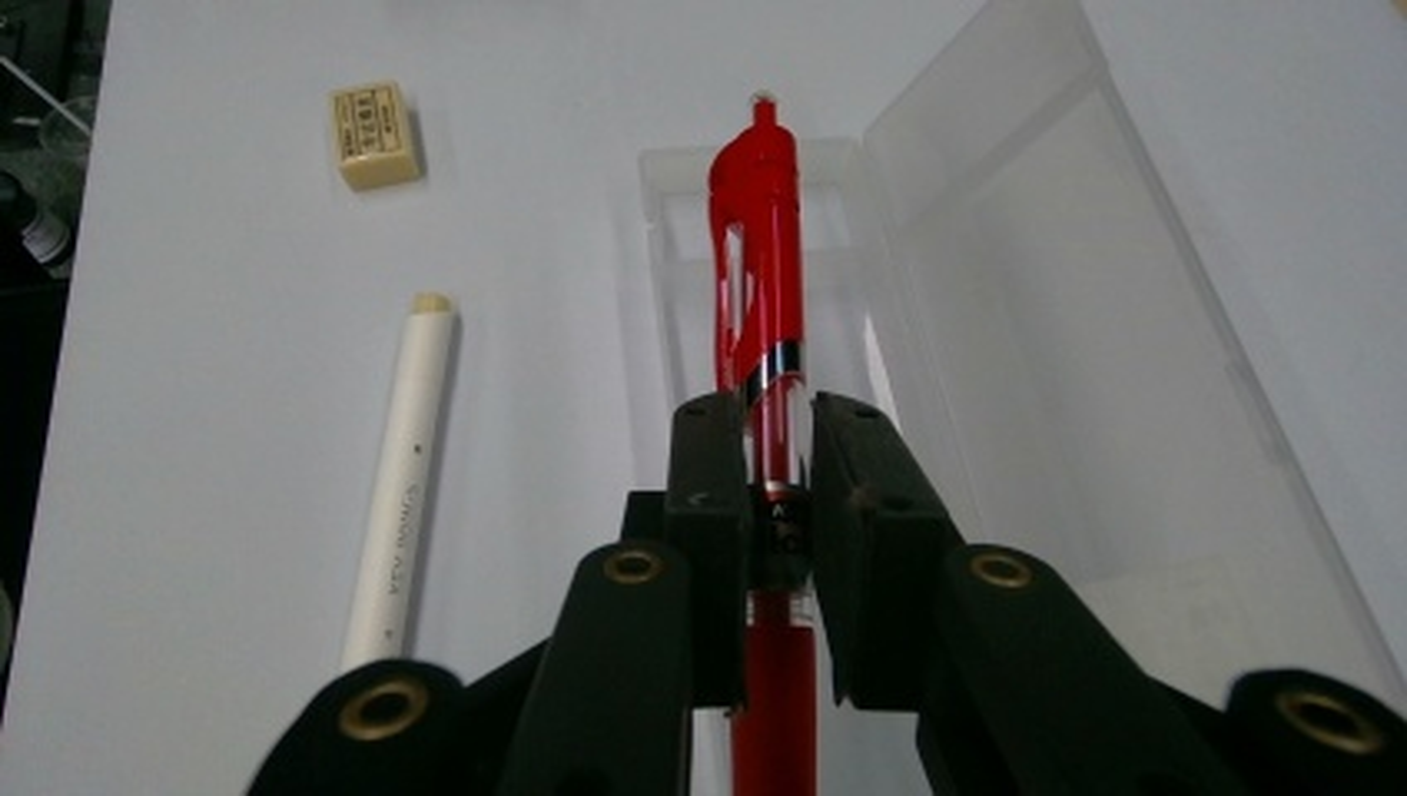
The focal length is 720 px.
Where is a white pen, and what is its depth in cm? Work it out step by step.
Pixel: (379, 621)
Endpoints: (375, 478), (427, 488)
Size in the image = sqrt((427 - 375)**2 + (488 - 478)**2) = 53 px
Real size ~ 1.3 cm
Depth = focal length * real size / size in the image = 720 * 1.3 / 53 = 17.7 cm
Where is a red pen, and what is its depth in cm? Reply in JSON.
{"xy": [754, 194], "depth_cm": 10.7}
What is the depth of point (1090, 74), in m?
0.16
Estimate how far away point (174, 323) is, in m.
0.21
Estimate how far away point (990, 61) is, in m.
0.18
